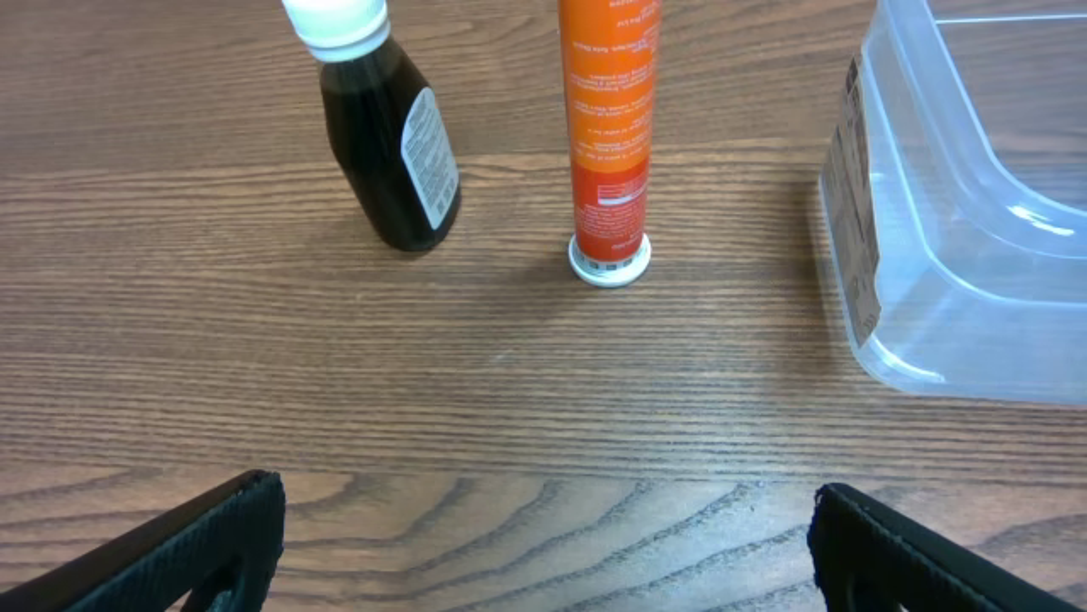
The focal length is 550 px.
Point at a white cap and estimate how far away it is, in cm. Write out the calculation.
Position in the image: (342, 26)
Opposite edges: (296, 30), (388, 30)
Size in the image = 388 - 296 = 92 px
True size ≈ 2.8 cm
Distance = focal length × true size / size in the image = 550 × 2.8 / 92 = 16.7 cm
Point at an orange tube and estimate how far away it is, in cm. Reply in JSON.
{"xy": [608, 28], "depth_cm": 13.7}
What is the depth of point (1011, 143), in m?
0.249
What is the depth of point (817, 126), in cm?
26.6
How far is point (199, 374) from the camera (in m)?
0.226
